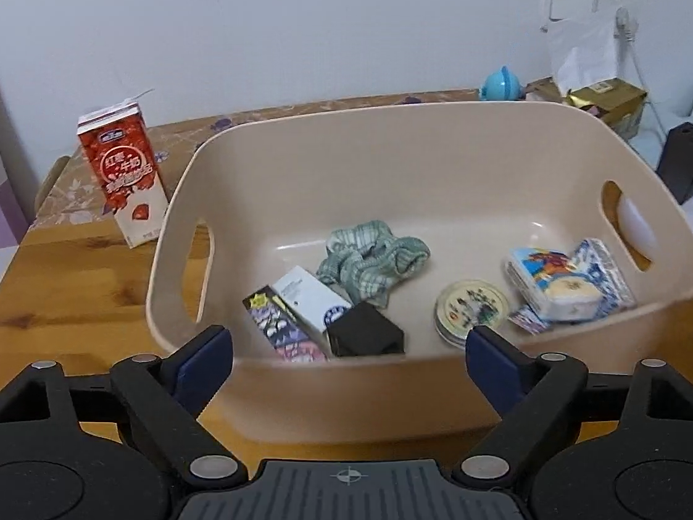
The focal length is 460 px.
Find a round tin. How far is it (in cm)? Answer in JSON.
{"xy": [472, 307], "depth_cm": 30.5}
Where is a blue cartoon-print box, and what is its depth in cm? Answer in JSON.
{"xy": [284, 328], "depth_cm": 29.9}
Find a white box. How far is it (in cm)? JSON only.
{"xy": [308, 297], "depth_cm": 32.7}
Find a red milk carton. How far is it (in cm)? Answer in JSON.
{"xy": [123, 177], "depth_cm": 36.1}
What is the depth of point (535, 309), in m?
0.283
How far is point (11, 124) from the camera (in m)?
0.542
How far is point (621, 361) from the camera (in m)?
0.205
